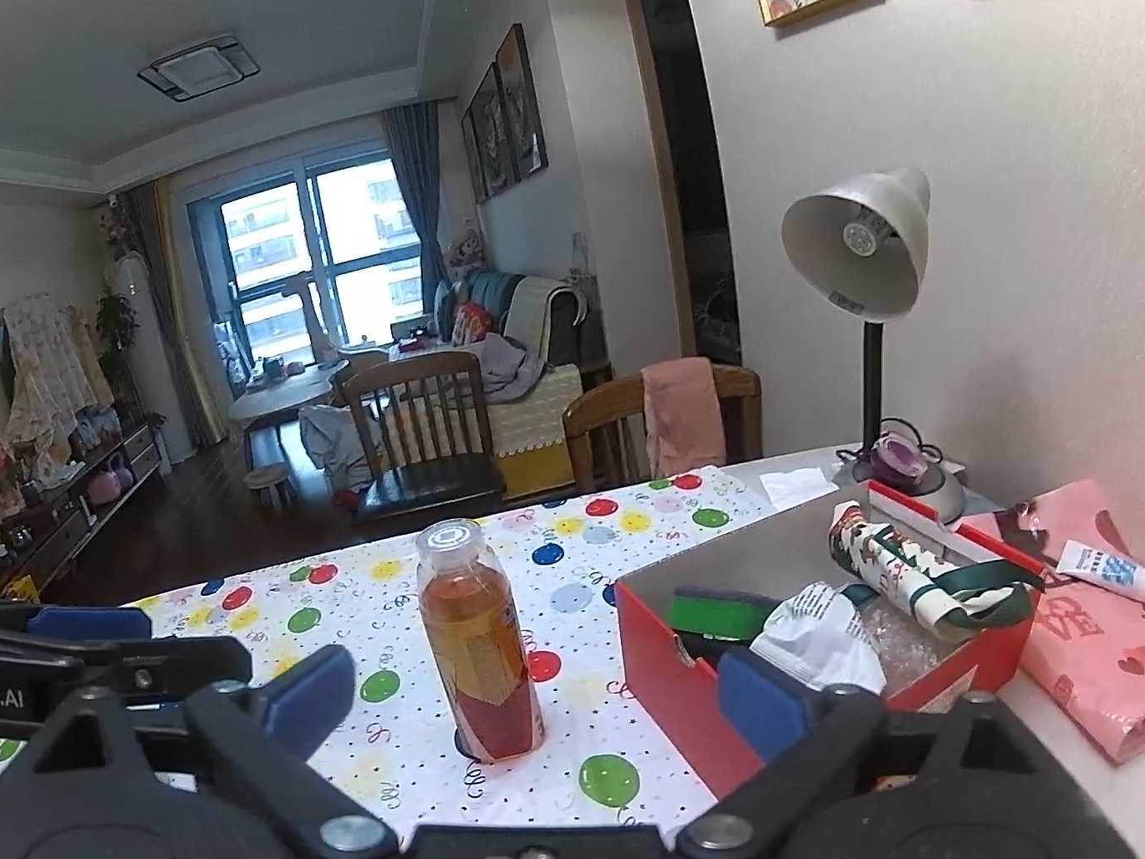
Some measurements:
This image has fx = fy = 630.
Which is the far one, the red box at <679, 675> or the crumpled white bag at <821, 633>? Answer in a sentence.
Between the red box at <679, 675> and the crumpled white bag at <821, 633>, the object deeper in the scene is the red box.
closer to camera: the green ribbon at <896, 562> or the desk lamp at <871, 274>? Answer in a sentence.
Comparing how far the green ribbon at <896, 562> and the desk lamp at <871, 274> are from the camera, the nearer is the green ribbon.
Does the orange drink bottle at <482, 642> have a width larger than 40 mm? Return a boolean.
True
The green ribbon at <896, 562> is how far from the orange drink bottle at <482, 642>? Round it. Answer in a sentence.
Measured point to point, the orange drink bottle at <482, 642> and the green ribbon at <896, 562> are 29 cm apart.
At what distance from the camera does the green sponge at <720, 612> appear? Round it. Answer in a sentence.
The depth of the green sponge at <720, 612> is 39 cm.
